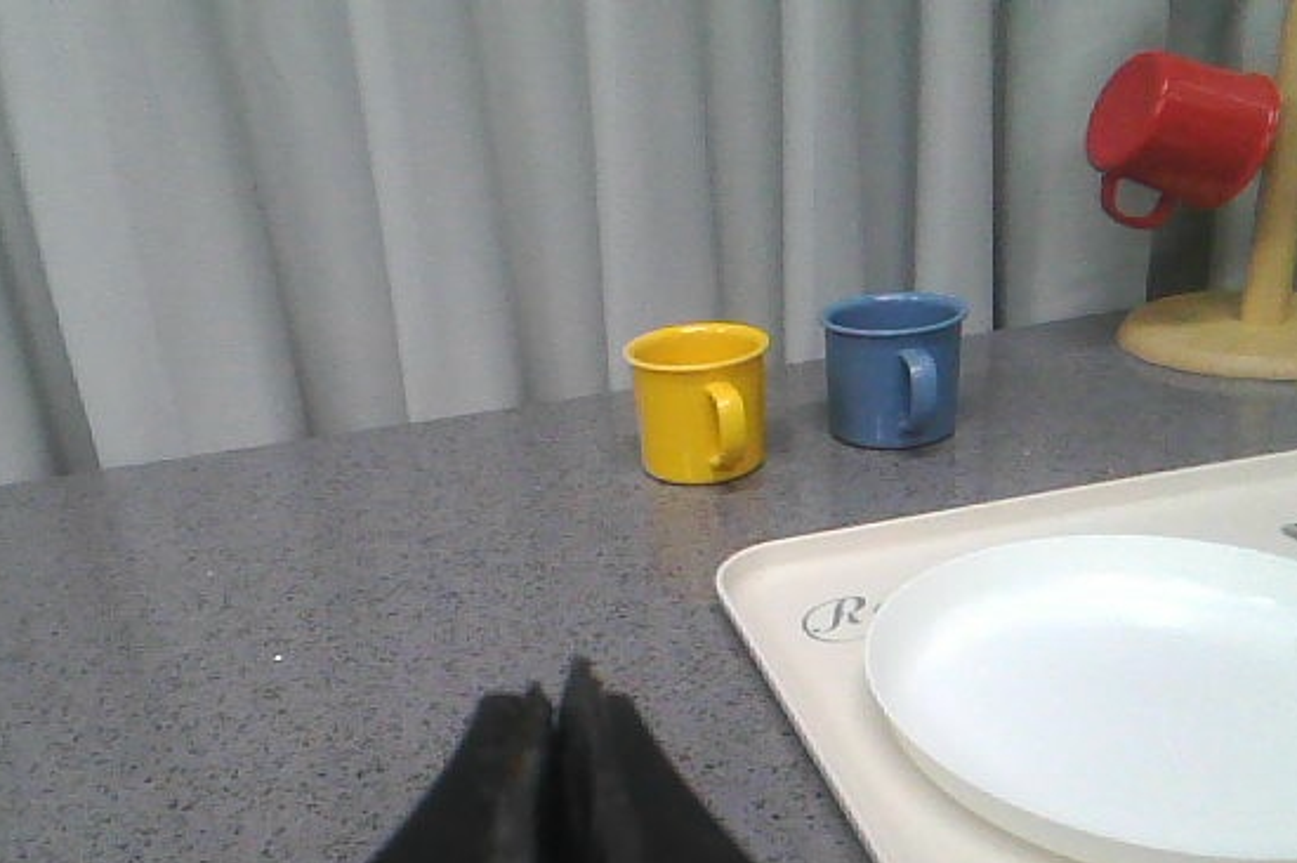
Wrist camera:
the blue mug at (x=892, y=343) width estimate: 69 millimetres
